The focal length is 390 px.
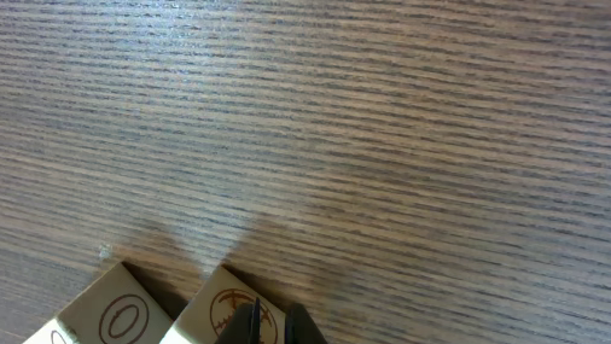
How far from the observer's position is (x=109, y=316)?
0.364ft

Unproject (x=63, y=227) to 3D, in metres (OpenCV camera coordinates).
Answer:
(-0.084, 0.019, 0.128)

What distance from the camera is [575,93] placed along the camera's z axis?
0.084 metres

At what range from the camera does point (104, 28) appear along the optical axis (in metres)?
0.100

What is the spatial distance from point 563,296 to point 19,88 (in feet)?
0.524

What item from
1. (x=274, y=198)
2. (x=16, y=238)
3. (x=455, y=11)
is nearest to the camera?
(x=455, y=11)

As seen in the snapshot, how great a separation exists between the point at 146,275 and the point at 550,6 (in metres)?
0.129

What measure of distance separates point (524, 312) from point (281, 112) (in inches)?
3.11

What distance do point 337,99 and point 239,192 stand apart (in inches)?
1.46

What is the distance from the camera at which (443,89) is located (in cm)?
8.9

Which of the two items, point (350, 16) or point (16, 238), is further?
point (16, 238)

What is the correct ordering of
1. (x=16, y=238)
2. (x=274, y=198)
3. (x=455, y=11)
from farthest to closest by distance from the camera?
1. (x=16, y=238)
2. (x=274, y=198)
3. (x=455, y=11)

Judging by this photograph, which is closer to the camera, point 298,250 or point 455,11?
point 455,11

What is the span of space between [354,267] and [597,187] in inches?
2.26

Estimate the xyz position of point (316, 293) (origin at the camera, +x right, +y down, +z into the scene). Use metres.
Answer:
(0.003, 0.035, 0.114)

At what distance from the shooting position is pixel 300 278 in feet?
0.372

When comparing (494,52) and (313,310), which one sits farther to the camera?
(313,310)

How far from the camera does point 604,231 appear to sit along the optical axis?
0.301 ft

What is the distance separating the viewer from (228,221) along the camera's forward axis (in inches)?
4.42

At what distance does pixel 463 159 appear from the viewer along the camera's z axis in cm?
9.3

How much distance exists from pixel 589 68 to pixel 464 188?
0.110 ft

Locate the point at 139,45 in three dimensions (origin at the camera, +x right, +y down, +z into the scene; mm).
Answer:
(-43, -33, 99)

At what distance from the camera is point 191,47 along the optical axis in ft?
0.317
